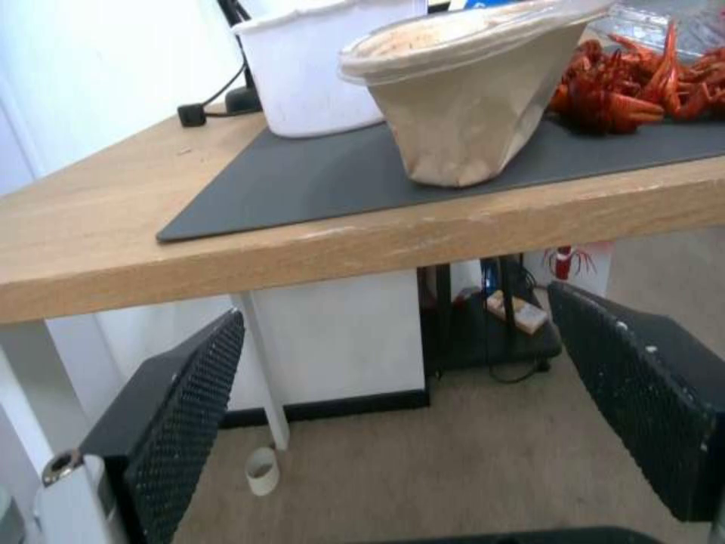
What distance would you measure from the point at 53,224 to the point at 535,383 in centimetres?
113.8

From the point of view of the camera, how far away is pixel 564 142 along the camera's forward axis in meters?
0.244

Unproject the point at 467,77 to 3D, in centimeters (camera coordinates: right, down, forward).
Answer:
(4.8, -6.8, 16.6)

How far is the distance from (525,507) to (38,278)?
3.063 ft

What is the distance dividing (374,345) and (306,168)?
78.2 cm

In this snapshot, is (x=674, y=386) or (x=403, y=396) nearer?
(x=674, y=386)

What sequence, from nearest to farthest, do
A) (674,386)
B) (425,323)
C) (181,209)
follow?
(674,386)
(181,209)
(425,323)

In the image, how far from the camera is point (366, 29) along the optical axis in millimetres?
331

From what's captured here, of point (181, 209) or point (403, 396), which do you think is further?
point (403, 396)

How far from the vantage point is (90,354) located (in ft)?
3.275

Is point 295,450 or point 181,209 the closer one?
point 181,209

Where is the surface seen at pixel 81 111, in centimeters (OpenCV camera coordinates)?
(-64.3, -28.2, 83.0)

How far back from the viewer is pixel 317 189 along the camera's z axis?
0.262m

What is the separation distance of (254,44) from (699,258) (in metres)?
1.728

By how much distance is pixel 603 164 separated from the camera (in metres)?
0.210

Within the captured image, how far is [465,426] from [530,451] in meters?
0.168

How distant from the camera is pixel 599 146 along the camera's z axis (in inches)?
9.01

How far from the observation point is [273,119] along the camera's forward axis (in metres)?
0.393

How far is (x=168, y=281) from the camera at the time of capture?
0.223m

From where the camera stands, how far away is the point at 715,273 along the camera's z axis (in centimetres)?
130.4

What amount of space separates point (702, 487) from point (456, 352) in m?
1.100

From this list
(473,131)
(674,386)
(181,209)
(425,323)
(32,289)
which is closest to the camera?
(674,386)

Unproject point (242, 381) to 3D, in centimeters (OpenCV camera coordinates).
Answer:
(-36.3, 24.4, 111.3)
